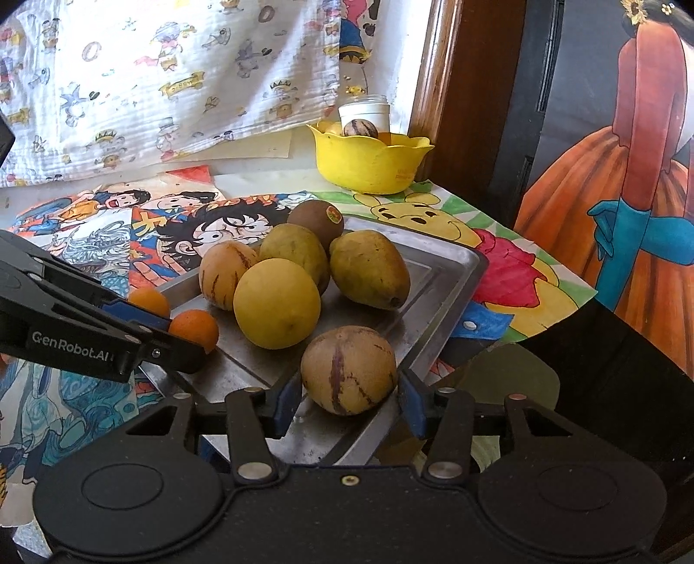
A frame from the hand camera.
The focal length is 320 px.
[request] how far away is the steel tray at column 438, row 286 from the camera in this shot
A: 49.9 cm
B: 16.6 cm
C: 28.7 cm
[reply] C
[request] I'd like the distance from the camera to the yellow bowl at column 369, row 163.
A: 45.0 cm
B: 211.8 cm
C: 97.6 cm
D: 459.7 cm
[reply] A
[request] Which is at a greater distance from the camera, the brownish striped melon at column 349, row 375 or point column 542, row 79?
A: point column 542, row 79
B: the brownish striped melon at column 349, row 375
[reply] A
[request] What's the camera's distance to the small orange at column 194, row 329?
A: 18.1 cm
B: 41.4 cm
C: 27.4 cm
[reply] A
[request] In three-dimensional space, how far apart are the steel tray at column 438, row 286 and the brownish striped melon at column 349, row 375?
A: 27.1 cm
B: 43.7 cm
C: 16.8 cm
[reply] C
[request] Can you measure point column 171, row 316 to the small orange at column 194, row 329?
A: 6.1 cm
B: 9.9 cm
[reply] A
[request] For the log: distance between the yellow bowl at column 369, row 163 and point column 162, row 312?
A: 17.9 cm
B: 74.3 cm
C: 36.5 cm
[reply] C
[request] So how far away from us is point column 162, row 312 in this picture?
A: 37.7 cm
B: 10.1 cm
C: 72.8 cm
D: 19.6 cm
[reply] D
